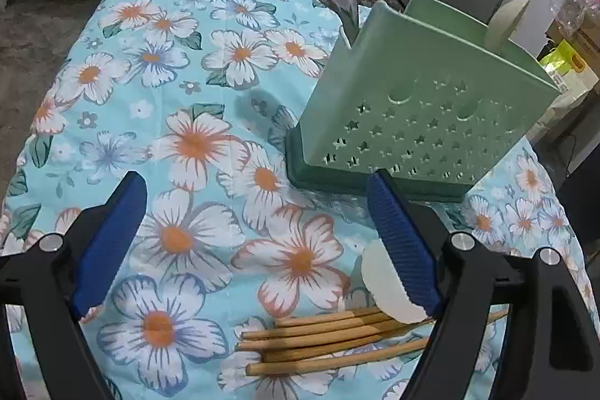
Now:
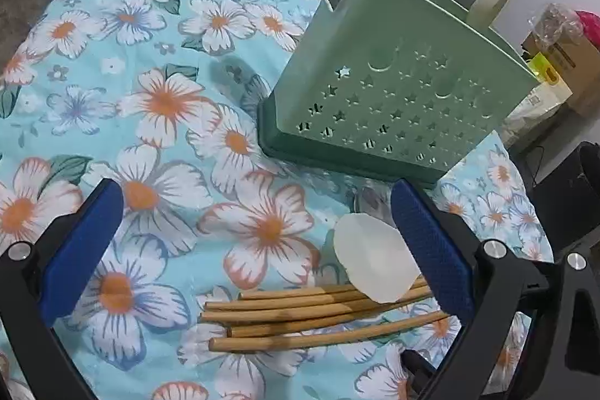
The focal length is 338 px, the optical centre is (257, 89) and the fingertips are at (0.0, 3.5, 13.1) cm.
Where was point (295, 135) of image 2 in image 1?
[322, 167]
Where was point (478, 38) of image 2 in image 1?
[496, 61]
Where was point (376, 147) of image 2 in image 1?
[402, 170]
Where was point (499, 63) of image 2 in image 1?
[519, 81]
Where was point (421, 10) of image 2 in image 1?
[436, 41]
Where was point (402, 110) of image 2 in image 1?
[425, 135]
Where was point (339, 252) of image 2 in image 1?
[364, 276]
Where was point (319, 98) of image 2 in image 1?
[343, 132]
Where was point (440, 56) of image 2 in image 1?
[459, 82]
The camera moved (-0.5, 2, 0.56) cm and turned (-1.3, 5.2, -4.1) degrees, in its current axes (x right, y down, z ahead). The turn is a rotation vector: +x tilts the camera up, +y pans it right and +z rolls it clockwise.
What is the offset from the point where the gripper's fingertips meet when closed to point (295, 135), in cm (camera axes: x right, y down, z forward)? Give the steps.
In image 1: (322, 167)
Lens distortion: too large to triangulate
Depth by eye ≈ 22.4 cm
Right of the camera = (x - centre x) * depth / focal length = (295 - 257) * 22.4 / 338 = 2.5 cm
Down from the camera = (y - centre y) * depth / focal length = (135 - 89) * 22.4 / 338 = 3.0 cm
From the fingertips = (right, down, depth) - fingertips = (2.5, 3.0, 22.4) - (0.0, 3.5, 13.1) = (2.5, -0.5, 9.3) cm
Would the fingertips close on that exact spot? no
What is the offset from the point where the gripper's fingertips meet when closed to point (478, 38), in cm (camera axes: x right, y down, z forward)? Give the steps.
In image 1: (496, 61)
Lens distortion: too large to triangulate
Depth by eye ≈ 17.4 cm
Right of the camera ≈ 13.6 cm
Down from the camera ≈ -3.2 cm
From the fingertips = (right, down, depth) - fingertips = (13.6, -3.2, 17.4) - (0.0, 3.5, 13.1) = (13.6, -6.7, 4.3) cm
Would the fingertips close on that exact spot? no
